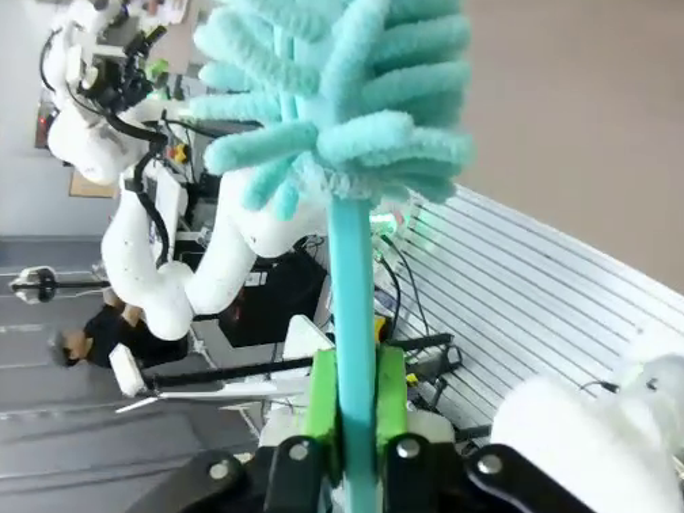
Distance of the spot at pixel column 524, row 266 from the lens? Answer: 90.0 centimeters
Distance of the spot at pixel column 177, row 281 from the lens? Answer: 110.4 centimeters
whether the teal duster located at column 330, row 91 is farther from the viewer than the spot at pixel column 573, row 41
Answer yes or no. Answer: no
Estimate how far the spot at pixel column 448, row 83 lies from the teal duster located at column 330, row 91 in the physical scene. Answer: 2.8 centimeters
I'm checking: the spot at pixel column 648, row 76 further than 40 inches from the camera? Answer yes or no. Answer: no
